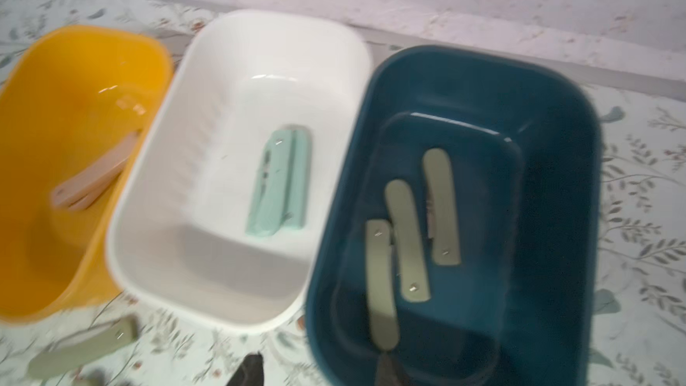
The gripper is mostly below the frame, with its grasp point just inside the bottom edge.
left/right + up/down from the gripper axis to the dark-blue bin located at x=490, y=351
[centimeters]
right by 14, down by 9
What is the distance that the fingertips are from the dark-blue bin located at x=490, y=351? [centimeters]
18
